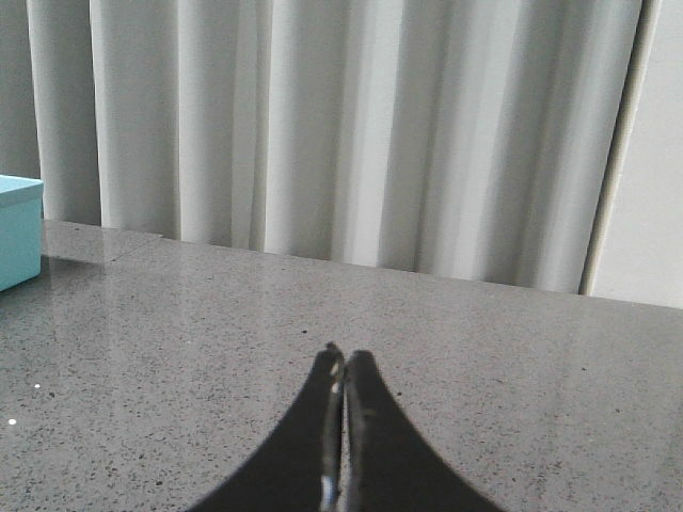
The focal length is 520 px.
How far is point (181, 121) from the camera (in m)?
0.703
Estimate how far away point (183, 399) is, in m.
0.383
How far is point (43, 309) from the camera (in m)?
0.504
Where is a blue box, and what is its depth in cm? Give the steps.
Location: (19, 192)
Endpoints: (21, 178), (21, 282)
Apparent span = 282 − 178 = 104 px
Real span ≈ 10.9 cm
Depth = focal length × real span ÷ apparent span = 520 × 10.9 ÷ 104 = 54.5 cm
